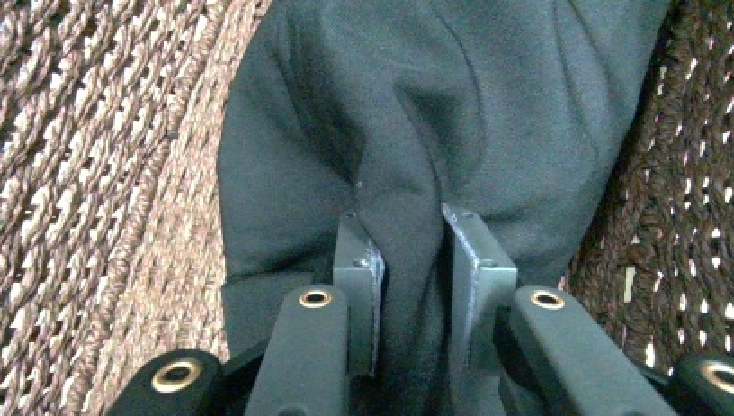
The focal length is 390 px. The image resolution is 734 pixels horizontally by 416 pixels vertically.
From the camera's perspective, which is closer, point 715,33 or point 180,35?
point 715,33

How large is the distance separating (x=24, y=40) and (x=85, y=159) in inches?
1.96

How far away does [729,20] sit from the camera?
150mm

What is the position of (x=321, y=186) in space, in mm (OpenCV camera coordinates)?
(-14, -7, 118)

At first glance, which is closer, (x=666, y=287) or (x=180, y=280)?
(x=666, y=287)

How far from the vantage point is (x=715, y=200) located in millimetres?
132

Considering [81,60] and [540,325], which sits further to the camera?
[81,60]

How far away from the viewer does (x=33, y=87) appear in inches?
5.76

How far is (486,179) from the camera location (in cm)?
9.8

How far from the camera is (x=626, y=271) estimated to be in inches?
6.68

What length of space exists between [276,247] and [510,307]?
70mm

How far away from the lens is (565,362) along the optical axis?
0.181ft

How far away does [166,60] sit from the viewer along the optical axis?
0.208m

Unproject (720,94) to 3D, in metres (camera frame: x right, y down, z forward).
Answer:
(0.132, -0.042, 0.143)

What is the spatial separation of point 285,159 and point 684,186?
0.154m

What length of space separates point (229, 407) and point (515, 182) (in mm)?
79

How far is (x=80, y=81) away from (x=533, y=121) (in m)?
0.179

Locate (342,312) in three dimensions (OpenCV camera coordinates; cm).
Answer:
(-0.4, 1.8, 6.8)

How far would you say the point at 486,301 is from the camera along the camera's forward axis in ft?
0.250

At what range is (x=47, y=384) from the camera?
0.182 m

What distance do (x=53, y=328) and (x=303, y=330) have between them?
17.7 cm

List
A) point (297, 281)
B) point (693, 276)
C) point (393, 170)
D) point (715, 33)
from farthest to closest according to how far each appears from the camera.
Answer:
point (715, 33)
point (693, 276)
point (297, 281)
point (393, 170)

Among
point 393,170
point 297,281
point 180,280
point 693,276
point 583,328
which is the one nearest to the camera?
point 583,328
